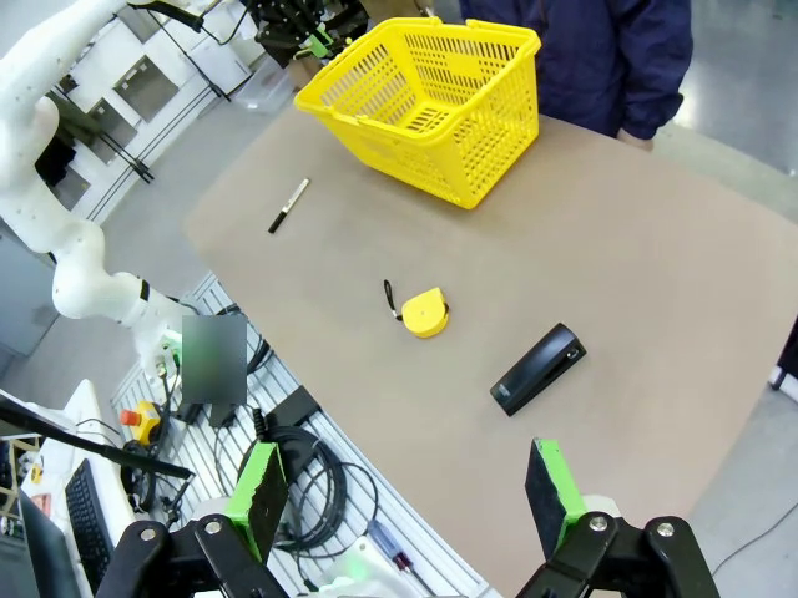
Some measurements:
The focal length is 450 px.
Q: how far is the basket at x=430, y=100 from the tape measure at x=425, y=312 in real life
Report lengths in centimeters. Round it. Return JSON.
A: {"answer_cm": 48}
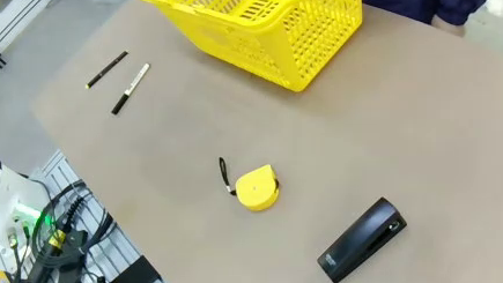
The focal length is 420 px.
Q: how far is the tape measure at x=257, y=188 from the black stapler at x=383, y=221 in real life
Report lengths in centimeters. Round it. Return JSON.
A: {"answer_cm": 19}
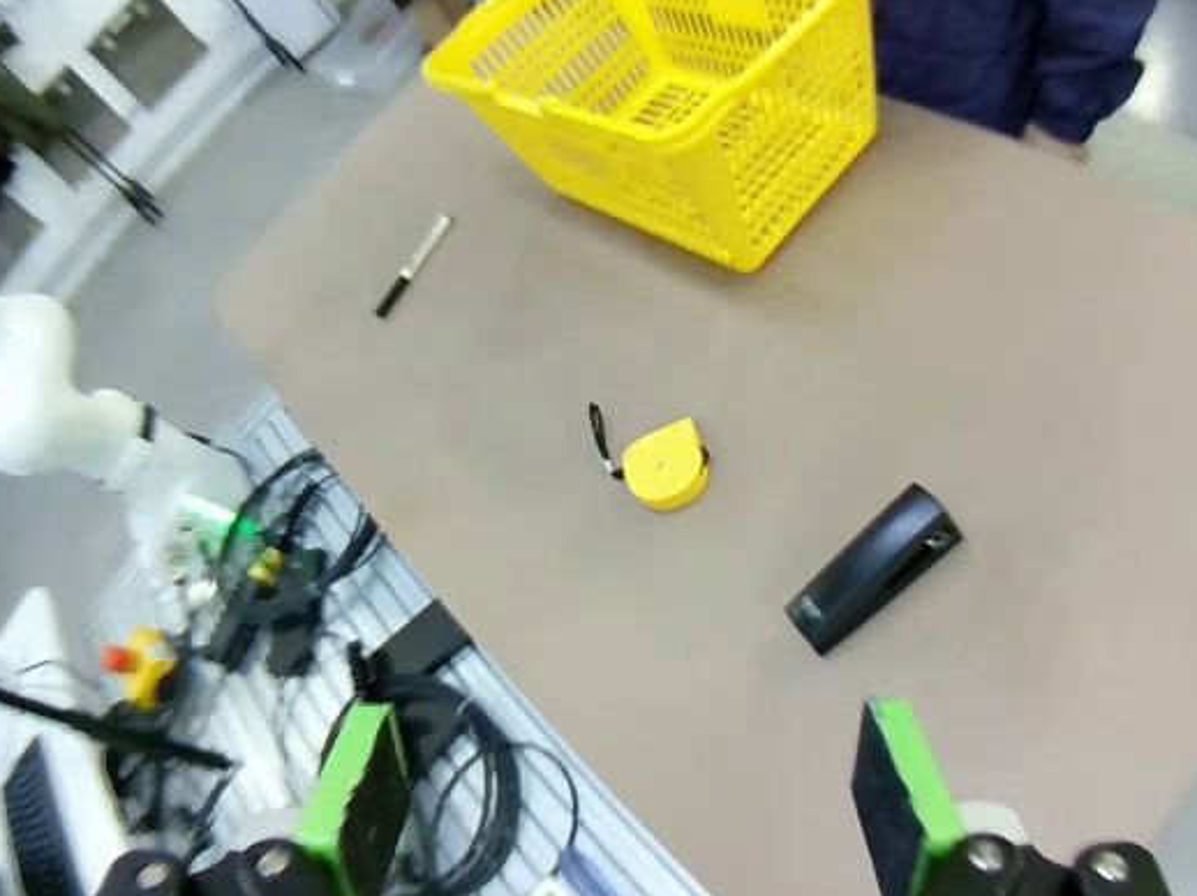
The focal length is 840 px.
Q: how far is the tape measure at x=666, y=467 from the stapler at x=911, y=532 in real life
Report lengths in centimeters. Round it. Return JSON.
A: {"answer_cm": 19}
